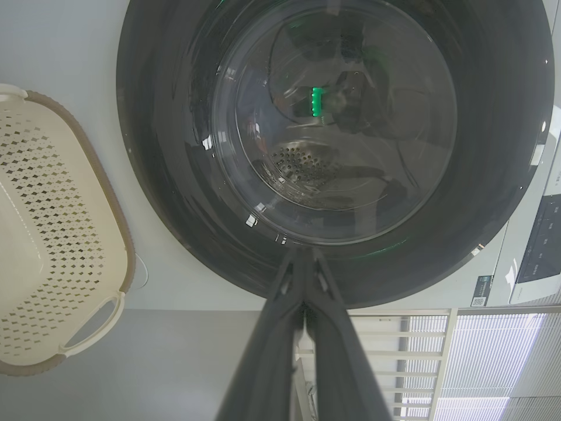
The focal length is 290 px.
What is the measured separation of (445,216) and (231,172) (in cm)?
28.6

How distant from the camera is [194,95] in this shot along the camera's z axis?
0.340 m

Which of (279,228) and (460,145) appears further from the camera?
(279,228)

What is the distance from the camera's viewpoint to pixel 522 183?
0.952ft

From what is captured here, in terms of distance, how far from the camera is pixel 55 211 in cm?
46.1

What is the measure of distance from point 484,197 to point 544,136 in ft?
0.284

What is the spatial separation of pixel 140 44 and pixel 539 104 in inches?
16.39

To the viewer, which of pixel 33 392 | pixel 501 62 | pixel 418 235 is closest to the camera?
pixel 501 62

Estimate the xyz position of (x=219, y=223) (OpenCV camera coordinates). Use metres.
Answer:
(-0.080, 0.019, 0.397)

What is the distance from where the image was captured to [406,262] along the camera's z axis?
368 millimetres

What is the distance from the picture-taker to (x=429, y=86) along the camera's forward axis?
1.017ft

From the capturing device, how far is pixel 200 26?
1.007ft

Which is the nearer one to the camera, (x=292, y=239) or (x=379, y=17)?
(x=379, y=17)

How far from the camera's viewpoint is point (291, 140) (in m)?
0.380

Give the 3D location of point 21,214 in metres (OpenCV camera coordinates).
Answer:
(-0.385, 0.007, 0.457)

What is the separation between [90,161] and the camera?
422mm

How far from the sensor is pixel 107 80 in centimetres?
37.7

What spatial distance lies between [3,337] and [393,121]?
0.549 metres

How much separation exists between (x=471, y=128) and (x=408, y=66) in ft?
0.325

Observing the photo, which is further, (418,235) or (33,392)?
(33,392)

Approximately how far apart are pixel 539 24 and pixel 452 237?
236mm

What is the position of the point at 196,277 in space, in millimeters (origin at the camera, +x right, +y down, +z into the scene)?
(-140, 116, 500)

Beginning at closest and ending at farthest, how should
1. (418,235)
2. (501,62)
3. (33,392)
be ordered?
(501,62) < (418,235) < (33,392)
